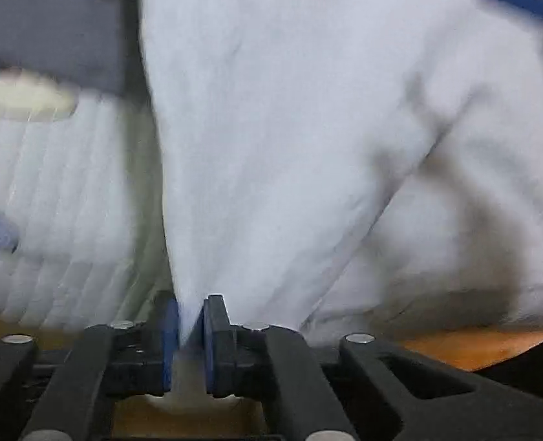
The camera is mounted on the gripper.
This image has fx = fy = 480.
how far apart the surface at (123,139) and the surface at (216,44)
Report lengths in cm. Looks like 6.1 cm.
how far apart the surface at (264,24) and the surface at (61,160)
Report lengths in cm. Looks like 12.5 cm.
how far apart the surface at (89,280) and the surface at (116,271)
Report lengths in cm. Looks like 1.2 cm.
Give me the depth of the surface at (61,160). Report lengths in cm. I'd estimate 19.0 cm.
